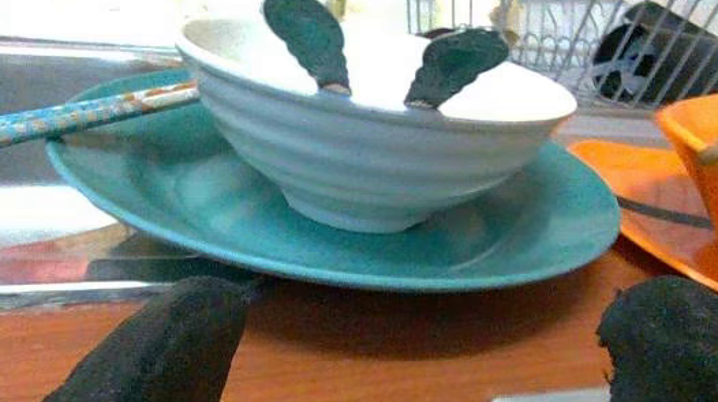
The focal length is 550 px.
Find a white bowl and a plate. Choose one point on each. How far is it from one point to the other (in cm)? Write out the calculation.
White bowl: at (362, 162), depth ≈ 17.2 cm
Plate: at (161, 171), depth ≈ 22.7 cm
Gap in the image plane ≈ 8.5 cm
Depth gap = 22.7 - 17.2 = 5.5 cm
Straight-line distance = √(gap in the image plane² + depth gap²) = √(8.5² + 5.5²) = 10.1 cm
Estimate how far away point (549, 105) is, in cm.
22.0
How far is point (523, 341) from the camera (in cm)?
18.7
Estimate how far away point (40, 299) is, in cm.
17.7
